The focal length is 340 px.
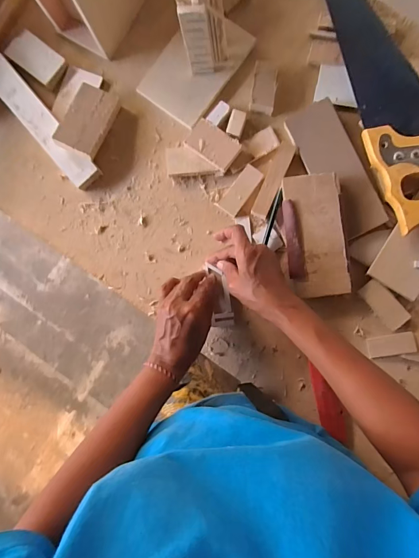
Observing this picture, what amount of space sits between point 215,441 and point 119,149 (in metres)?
0.41

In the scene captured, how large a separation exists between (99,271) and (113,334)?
2.986 ft

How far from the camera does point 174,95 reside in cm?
49.1

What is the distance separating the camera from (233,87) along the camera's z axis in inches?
19.38

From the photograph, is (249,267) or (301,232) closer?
(249,267)

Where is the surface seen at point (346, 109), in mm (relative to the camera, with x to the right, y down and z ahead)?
(184, -226, 458)

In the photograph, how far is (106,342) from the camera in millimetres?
1340

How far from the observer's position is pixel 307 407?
1.431 feet

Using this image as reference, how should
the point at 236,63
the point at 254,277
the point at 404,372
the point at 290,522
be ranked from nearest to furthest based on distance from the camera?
the point at 290,522
the point at 254,277
the point at 404,372
the point at 236,63

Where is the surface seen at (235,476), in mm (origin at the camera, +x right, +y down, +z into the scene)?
(20, 147, 241)

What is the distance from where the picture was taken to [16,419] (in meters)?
1.39

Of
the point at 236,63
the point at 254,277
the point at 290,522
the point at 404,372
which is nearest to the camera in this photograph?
the point at 290,522

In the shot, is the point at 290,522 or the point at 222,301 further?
the point at 222,301

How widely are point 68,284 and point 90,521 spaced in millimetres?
1278

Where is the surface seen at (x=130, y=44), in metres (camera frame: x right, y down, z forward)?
(-0.113, -0.337, 0.522)

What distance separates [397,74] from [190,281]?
1.209ft

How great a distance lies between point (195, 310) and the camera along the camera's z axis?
0.39m

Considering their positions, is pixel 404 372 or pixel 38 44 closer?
pixel 404 372

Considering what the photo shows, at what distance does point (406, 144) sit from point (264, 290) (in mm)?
253

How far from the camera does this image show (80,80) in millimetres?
505

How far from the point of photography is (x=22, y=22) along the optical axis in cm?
52.2

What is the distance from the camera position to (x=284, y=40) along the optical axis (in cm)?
48.4

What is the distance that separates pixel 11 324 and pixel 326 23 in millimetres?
1461
